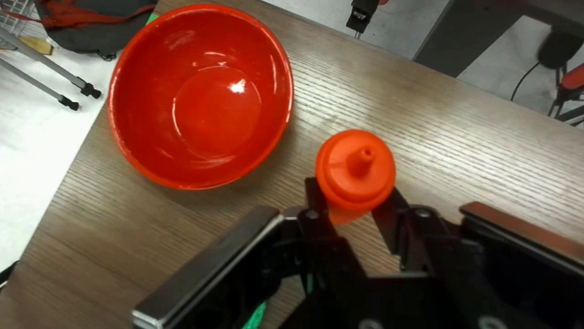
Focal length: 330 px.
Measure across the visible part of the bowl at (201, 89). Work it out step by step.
Physical span ≈ 15.9 cm
Edge pixels: (109, 96), (292, 96)
Span in pixels = 292 − 109 = 183 px
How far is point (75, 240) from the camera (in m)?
0.344
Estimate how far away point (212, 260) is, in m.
0.101
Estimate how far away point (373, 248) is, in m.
0.319
